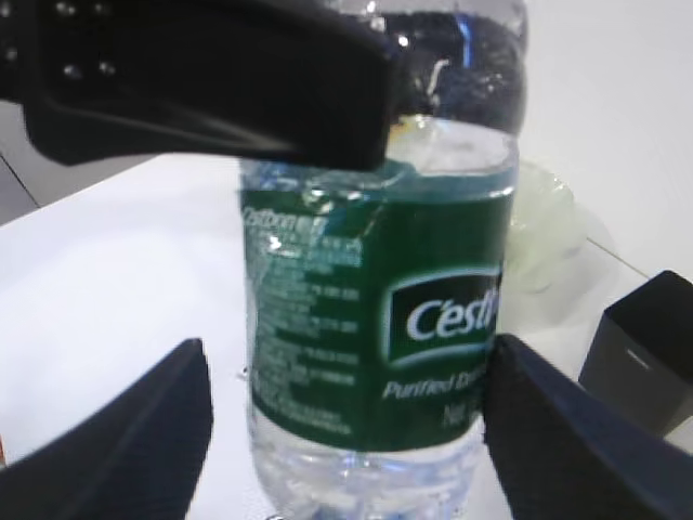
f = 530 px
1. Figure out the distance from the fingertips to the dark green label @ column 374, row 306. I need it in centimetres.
2.6
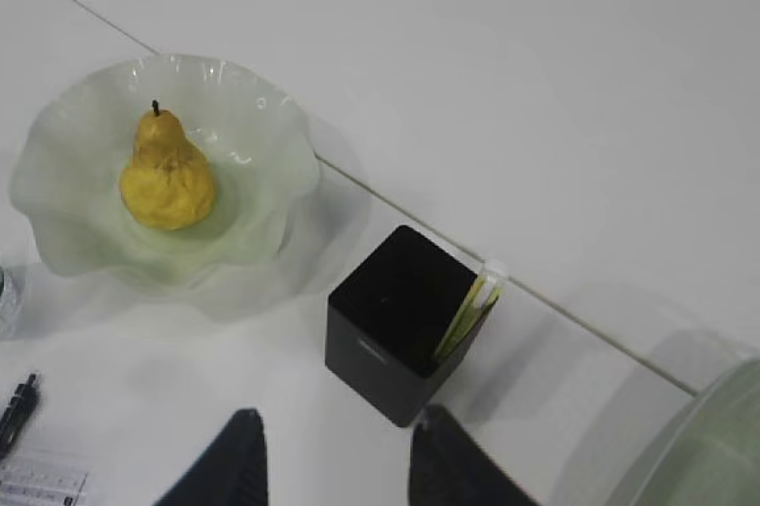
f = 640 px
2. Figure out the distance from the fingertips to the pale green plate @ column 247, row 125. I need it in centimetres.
44.6
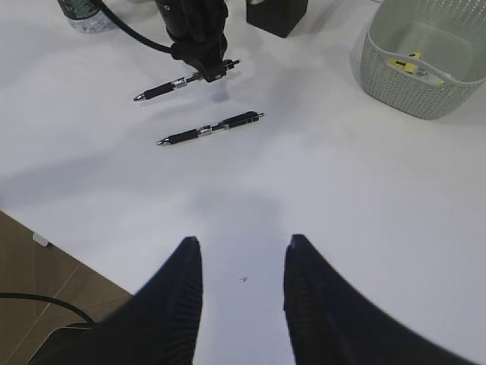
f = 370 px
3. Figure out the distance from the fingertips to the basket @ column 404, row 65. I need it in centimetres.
42.7
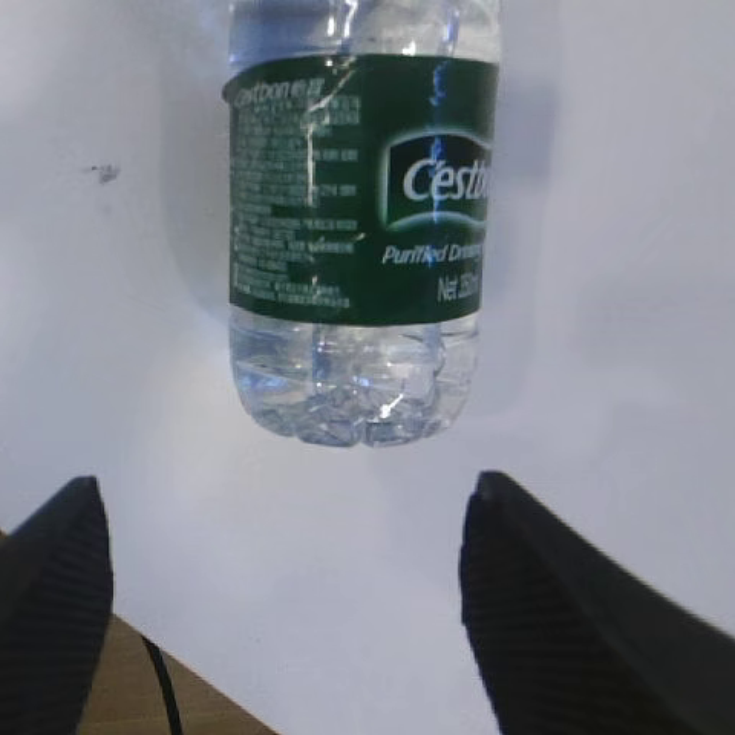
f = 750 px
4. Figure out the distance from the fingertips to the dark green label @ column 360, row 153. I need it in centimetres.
7.0
